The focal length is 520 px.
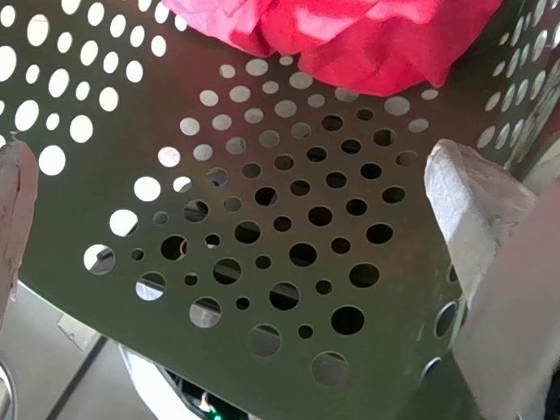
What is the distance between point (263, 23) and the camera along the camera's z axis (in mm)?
304

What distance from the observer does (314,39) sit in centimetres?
30.2

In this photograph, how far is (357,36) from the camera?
30.0 cm

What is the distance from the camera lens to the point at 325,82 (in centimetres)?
33.4
